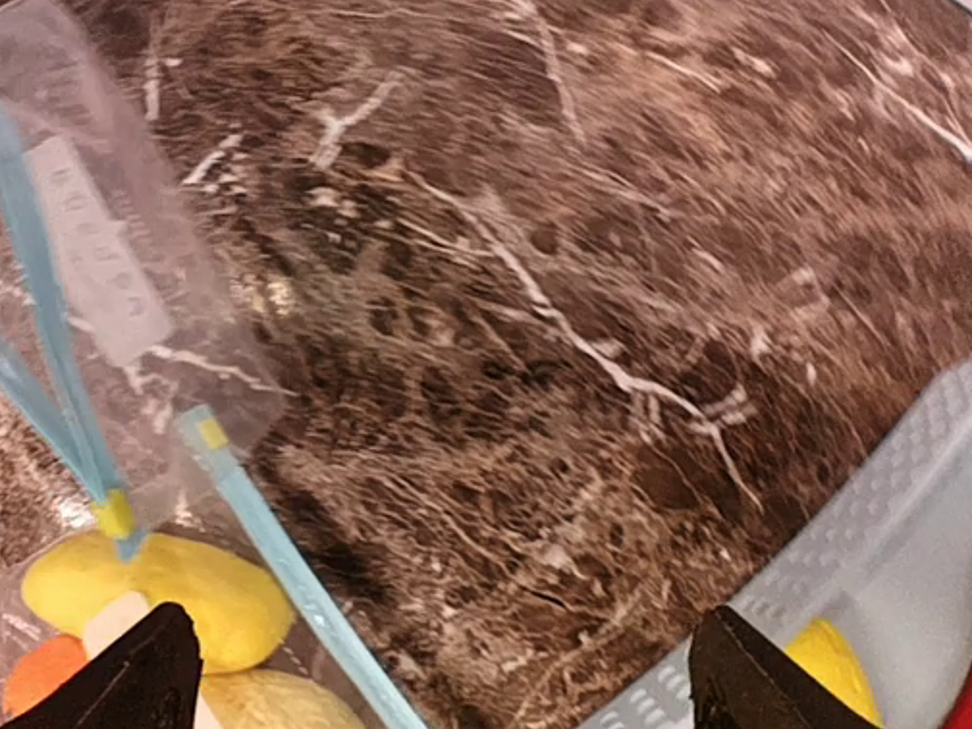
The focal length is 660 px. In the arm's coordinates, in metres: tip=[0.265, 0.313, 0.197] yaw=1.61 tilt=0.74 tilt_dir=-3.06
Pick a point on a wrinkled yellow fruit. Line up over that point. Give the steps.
Wrinkled yellow fruit: pixel (232, 596)
Going straight down, the gripper lands at: (467, 561)
Offset right in the picture ≈ -0.090 m
Offset up in the picture ≈ -0.013 m
Picture right, in the arm's axes = (cos(yaw), sin(yaw)) = (cos(1.61), sin(1.61)) = (-0.039, 0.999)
Picture up, in the arm's axes = (-sin(yaw), cos(yaw)) = (-0.999, -0.039)
Move = offset right × picture right + offset up × picture up = -0.090 × (-0.039, 0.999) + (-0.013) × (-0.999, -0.039) = (0.016, -0.089) m
Target = tip + move = (0.265, 0.313) + (0.016, -0.089) = (0.281, 0.224) m
Length of the move = √(0.016² + (-0.089)²) = 0.090 m
Lined up to begin with (within 0.02 m)? 0.090 ≥ 0.02, so no
